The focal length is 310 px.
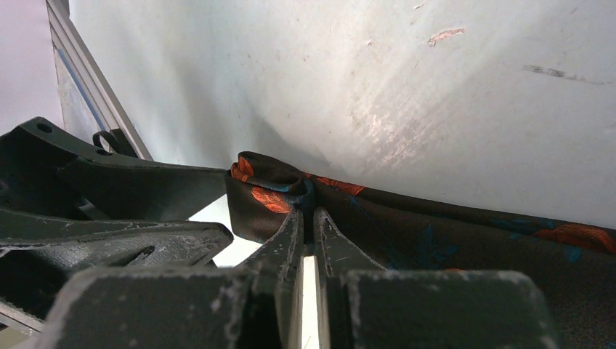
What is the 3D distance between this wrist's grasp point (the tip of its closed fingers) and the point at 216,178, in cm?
8.1

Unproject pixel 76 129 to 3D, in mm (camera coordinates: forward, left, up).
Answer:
(483, 366, 72)

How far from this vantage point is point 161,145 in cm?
27.7

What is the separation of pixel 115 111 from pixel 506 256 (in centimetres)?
37.9

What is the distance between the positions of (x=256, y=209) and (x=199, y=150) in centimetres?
9.6

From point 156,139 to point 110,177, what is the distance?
10.2 centimetres

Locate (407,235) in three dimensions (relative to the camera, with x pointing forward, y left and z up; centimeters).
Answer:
(11.2, -3.5, -2.2)

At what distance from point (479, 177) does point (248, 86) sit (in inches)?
4.84

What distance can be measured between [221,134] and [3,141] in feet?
0.372

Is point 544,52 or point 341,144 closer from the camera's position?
point 544,52

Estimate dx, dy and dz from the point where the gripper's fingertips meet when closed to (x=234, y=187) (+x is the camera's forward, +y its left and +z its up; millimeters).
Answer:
(15, 39, 11)

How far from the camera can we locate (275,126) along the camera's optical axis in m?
0.165

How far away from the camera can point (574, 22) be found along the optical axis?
0.252 feet

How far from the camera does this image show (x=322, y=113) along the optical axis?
14.0 centimetres

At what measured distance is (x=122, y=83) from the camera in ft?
0.980

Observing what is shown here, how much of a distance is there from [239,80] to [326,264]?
0.418 feet

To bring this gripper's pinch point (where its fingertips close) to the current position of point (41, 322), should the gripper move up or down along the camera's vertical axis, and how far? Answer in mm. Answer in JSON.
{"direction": "down", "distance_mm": 45}

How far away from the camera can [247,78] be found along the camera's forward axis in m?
0.169

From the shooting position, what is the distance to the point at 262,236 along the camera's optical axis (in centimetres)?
16.4

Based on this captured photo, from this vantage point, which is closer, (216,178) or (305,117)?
(305,117)

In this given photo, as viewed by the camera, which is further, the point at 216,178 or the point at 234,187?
the point at 216,178

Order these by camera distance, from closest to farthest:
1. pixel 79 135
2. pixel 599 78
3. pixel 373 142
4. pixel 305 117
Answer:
1. pixel 599 78
2. pixel 373 142
3. pixel 305 117
4. pixel 79 135

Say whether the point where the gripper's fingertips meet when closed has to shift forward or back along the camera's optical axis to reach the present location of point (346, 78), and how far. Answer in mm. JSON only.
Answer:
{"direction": "back", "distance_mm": 23}

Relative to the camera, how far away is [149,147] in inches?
11.83

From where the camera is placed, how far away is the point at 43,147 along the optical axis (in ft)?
0.570

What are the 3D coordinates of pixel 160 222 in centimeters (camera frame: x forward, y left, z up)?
(14.8, 7.1, -2.3)

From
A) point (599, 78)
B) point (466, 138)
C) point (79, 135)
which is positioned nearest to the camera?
point (599, 78)
